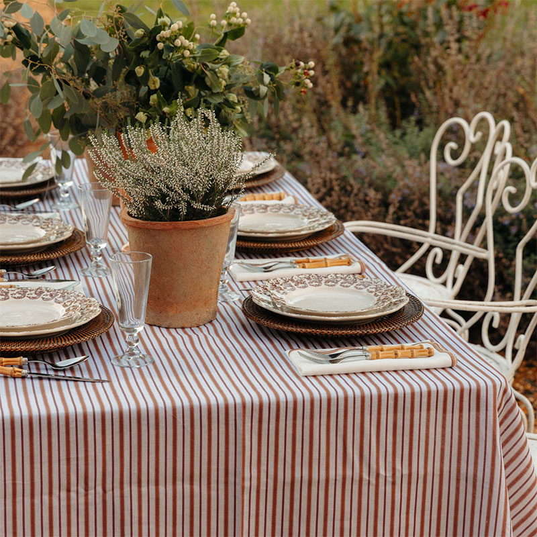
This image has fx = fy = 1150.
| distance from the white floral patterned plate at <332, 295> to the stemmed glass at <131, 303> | 1.5 ft |
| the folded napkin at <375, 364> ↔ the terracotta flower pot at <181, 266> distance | 1.3 ft |
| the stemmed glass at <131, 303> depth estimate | 6.0 ft |
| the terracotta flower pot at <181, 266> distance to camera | 6.6 ft |
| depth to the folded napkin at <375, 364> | 6.1 ft |
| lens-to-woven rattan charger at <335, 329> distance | 6.5 ft |
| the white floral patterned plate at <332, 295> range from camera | 7.0 ft |
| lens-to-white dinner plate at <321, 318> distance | 6.5 ft |
